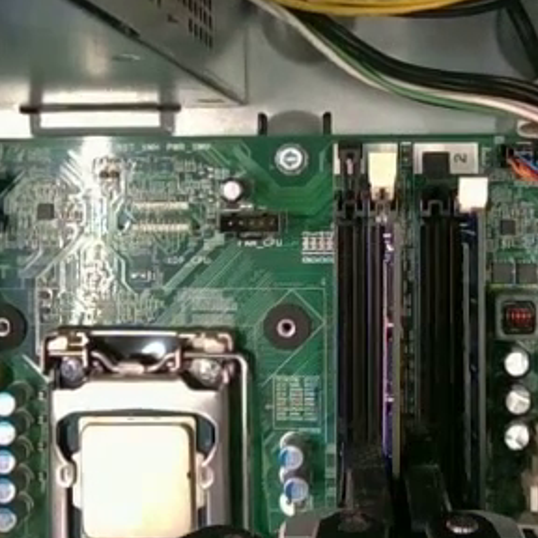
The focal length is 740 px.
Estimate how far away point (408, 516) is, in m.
0.118
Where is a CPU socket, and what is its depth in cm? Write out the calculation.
Position in the image: (150, 406)
Opposite edges: (52, 458), (236, 449)
Span in pixels = √((236 − 52)² + (458 − 449)²) = 184 px
Real span ≈ 4.7 cm
Depth = focal length × real span / span in pixels = 740 × 4.7 / 184 = 18.9 cm
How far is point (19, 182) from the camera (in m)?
0.194
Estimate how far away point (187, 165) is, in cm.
19.3
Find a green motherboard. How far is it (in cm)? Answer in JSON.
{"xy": [45, 359], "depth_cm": 18.9}
